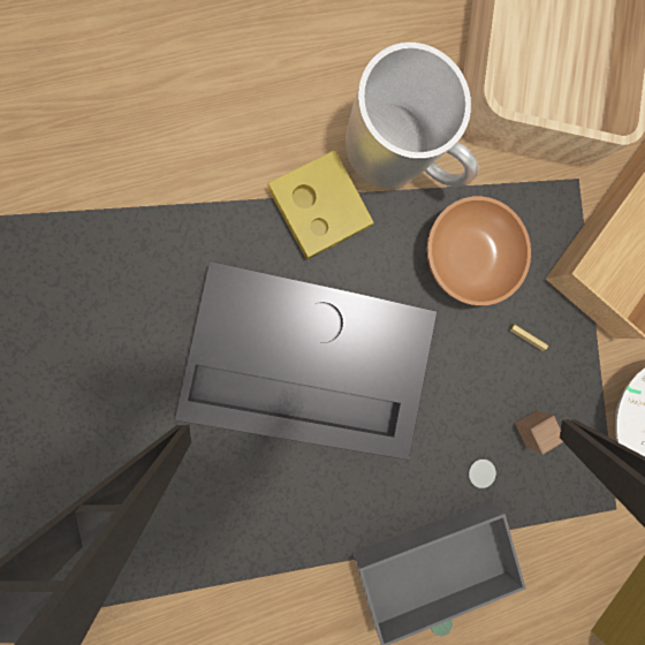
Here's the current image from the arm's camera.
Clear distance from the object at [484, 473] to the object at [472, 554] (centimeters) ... 1.4 centimeters
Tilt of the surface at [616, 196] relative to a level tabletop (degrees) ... 90 degrees
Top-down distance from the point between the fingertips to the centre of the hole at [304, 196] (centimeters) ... 13.1 centimeters
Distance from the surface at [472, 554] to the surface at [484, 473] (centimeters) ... 6.9 centimeters
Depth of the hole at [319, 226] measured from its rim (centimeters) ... 0.6 centimeters
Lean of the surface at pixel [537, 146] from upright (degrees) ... 0 degrees
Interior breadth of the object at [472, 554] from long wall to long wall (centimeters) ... 5.9 centimeters
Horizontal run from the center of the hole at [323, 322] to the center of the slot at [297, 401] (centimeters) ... 6.4 centimeters
